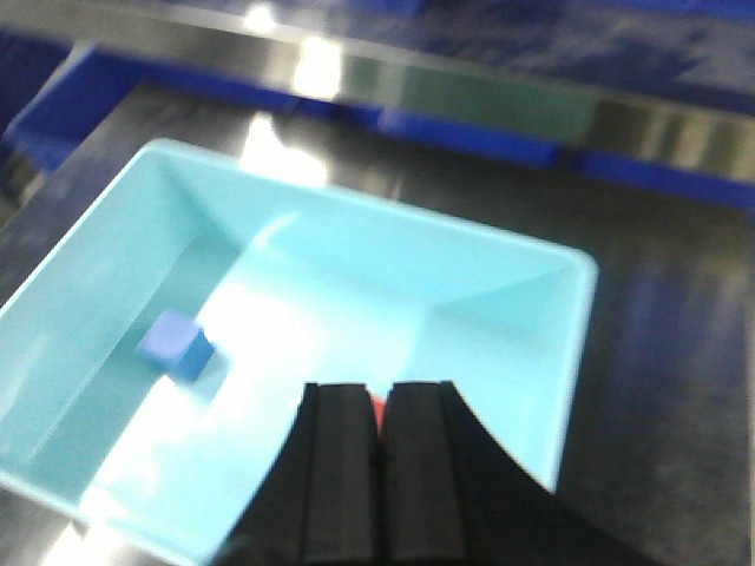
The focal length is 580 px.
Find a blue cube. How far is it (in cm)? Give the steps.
Location: (177, 349)
Endpoints: (150, 326), (206, 364)
Apparent size = √((206 − 150)² + (364 − 326)²) = 68 px
Actual size ≈ 4.6 cm
Depth = focal length × actual size / apparent size = 580 × 4.6 / 68 = 39.2 cm
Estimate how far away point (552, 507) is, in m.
0.079
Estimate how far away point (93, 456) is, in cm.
38.4
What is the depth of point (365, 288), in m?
0.455
